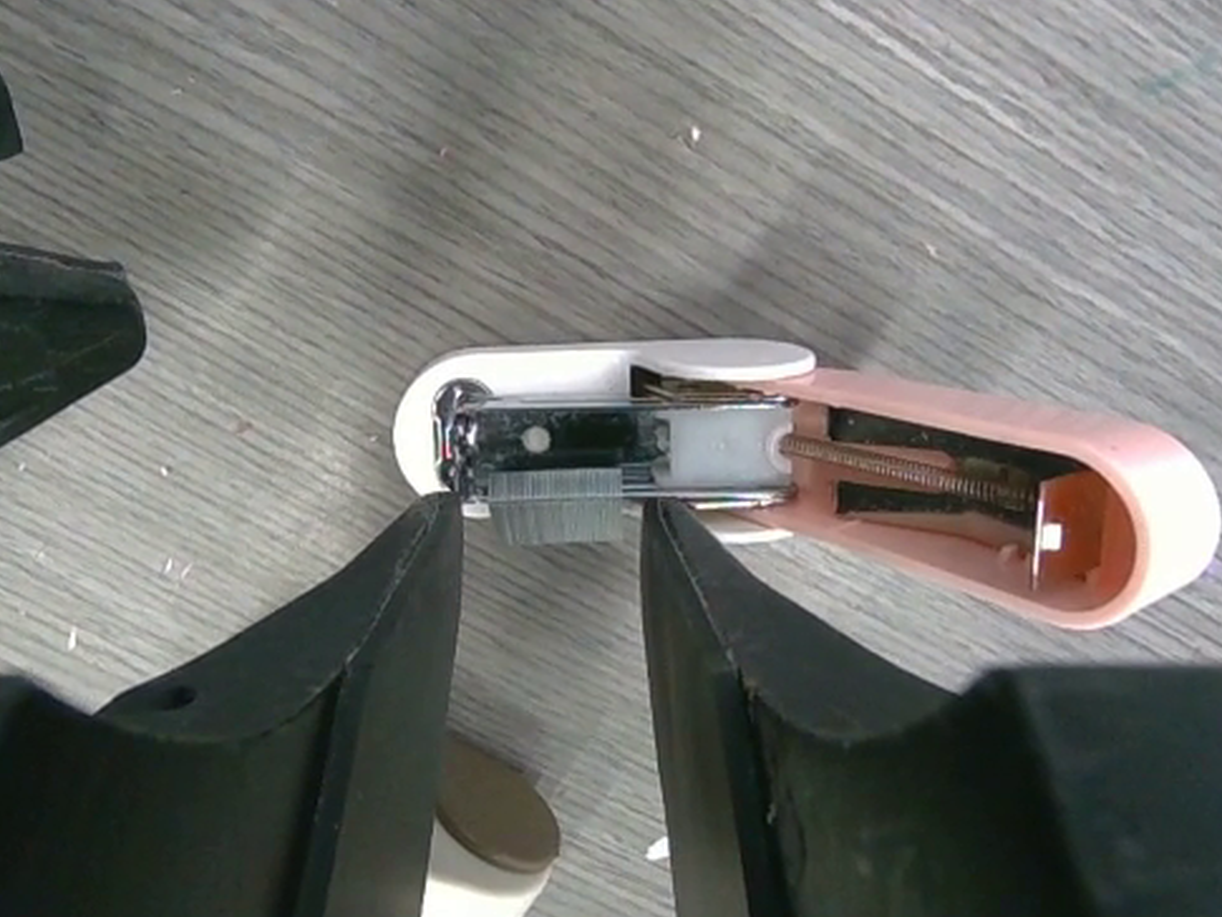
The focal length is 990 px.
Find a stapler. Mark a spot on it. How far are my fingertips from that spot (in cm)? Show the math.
Where the fingertips would meet: at (548, 520), depth ≈ 14.9 cm
Stapler: at (1062, 515), depth ≈ 11.0 cm
Forward = object depth - fingertip depth = 11.0 - 14.9 = -3.9 cm
Right of the fingertips ≈ 5.8 cm
Down from the fingertips ≈ -0.5 cm
Total distance = sqrt(forward^2 + right^2 + down^2) = sqrt((-3.9)^2 + 5.8^2 + (-0.5)^2) = 7.0 cm
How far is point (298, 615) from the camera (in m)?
0.097
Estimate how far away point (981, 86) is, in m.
0.160
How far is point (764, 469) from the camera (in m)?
0.150
